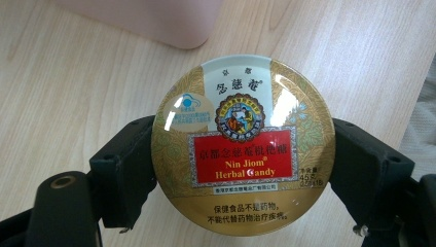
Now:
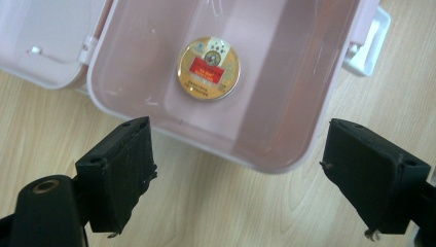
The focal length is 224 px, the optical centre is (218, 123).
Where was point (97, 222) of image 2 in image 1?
on the gripper
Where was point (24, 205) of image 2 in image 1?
on the gripper
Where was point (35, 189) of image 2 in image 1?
on the gripper
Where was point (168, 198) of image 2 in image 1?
[73, 121]
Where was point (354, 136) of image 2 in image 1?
on the gripper
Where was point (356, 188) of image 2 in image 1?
on the gripper
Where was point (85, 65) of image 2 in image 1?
out of view
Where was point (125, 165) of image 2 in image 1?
on the gripper
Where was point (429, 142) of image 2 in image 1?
[423, 32]
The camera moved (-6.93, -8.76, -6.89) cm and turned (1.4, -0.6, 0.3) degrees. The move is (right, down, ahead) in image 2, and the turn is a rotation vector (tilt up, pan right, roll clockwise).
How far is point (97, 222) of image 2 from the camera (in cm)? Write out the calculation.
In image 1: it moves with the camera, so can't triangulate
Estimated depth ≈ 6.8 cm
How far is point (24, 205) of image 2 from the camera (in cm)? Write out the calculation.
In image 1: it moves with the camera, so can't triangulate
Estimated depth ≈ 5.6 cm
